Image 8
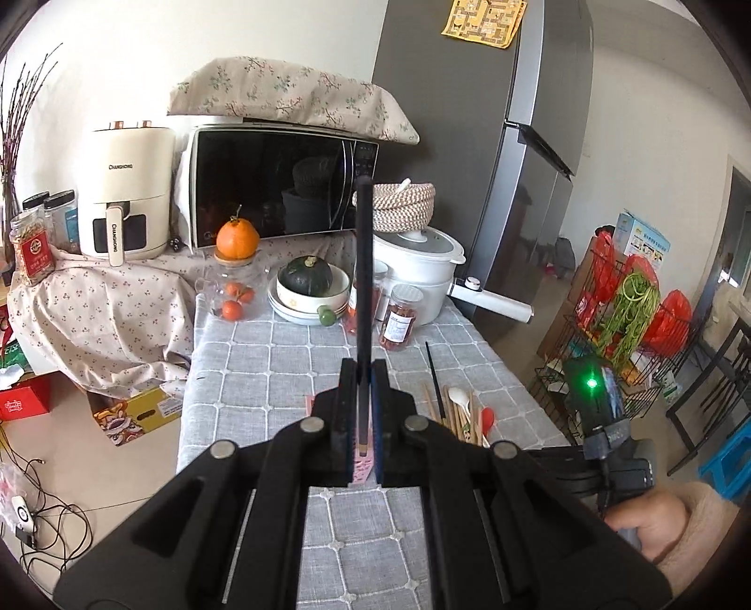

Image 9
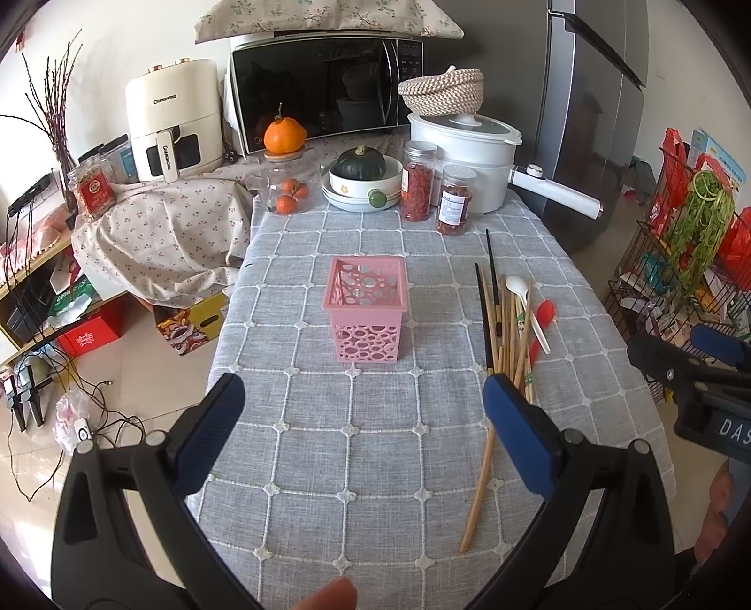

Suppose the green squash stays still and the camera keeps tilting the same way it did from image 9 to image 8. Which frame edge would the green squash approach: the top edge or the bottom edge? the bottom edge
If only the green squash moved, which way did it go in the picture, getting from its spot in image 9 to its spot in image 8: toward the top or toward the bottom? toward the bottom
